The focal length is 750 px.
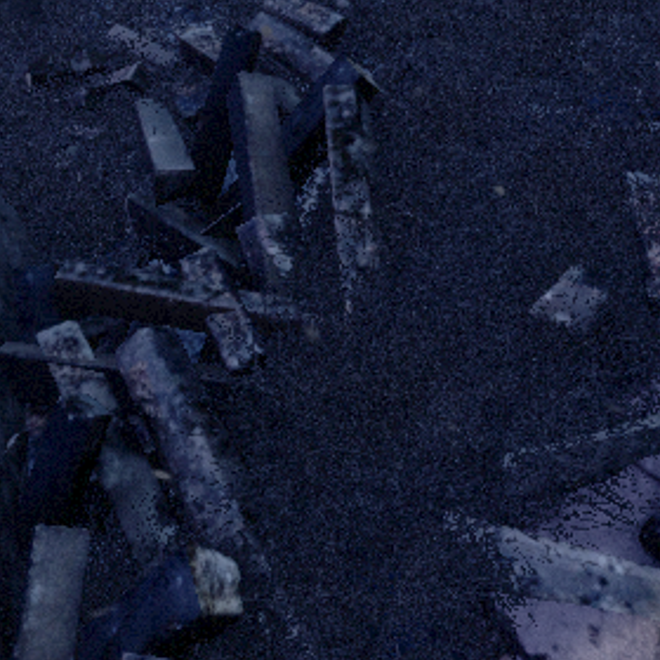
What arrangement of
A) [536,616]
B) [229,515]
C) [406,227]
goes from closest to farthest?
[536,616] → [229,515] → [406,227]

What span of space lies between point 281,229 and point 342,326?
2.25ft

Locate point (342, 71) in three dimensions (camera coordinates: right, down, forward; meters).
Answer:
(0.06, -1.41, 4.01)

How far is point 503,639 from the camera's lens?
8.08 feet

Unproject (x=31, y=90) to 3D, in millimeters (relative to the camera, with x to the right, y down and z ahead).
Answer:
(-2523, -2024, 5910)

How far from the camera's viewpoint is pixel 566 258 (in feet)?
10.7

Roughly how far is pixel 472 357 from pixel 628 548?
71 centimetres

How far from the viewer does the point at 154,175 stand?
4.05 metres

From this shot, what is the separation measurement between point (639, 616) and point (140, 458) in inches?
68.0

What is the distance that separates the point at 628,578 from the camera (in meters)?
2.41

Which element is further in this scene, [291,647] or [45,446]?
[45,446]

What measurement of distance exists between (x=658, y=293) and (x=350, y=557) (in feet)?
4.54

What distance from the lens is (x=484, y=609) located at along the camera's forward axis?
8.41 feet

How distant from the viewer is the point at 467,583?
8.17ft

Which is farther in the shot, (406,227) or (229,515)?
(406,227)

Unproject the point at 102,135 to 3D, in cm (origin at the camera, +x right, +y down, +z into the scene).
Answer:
(-162, -138, 505)

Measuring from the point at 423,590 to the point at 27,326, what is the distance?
2168 mm

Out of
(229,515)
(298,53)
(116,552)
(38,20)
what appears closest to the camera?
(229,515)

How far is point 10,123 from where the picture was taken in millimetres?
5584

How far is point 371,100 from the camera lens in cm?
410

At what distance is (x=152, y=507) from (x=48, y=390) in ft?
2.59

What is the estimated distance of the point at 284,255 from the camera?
3557 millimetres

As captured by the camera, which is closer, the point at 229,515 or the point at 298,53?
the point at 229,515
